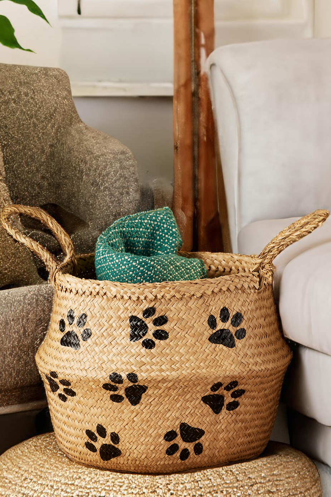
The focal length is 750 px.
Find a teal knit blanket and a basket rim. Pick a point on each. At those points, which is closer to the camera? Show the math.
Teal knit blanket: at (145, 251), depth ≈ 115.8 cm
Basket rim: at (161, 286), depth ≈ 97.7 cm
Compare the depths: 97.7 < 115.8
Closer to the camera: basket rim
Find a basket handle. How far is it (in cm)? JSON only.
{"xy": [291, 236], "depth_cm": 106.7}
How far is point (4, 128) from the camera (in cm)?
149.9
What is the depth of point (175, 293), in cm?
97.5
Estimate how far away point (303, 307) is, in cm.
100.2
